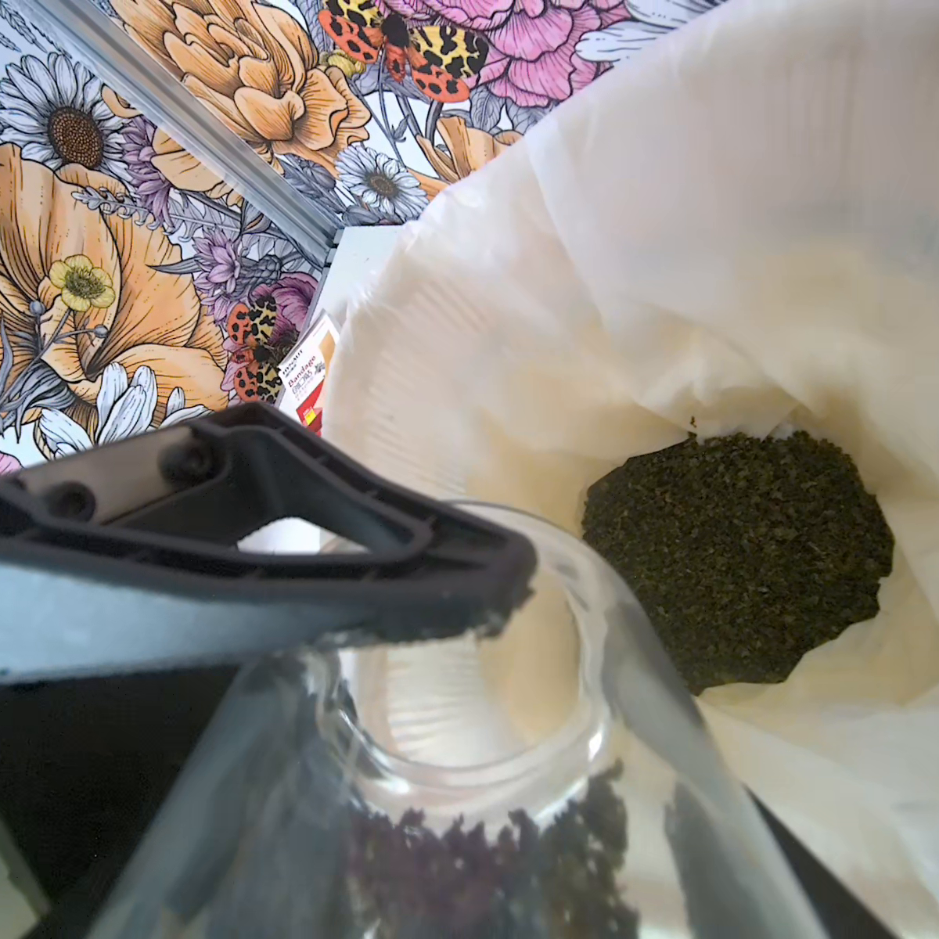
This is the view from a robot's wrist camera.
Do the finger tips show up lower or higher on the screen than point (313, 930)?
Higher
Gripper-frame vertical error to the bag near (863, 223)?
Up by 8.3 cm
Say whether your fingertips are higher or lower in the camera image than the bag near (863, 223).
Lower
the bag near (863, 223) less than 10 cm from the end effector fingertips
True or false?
False
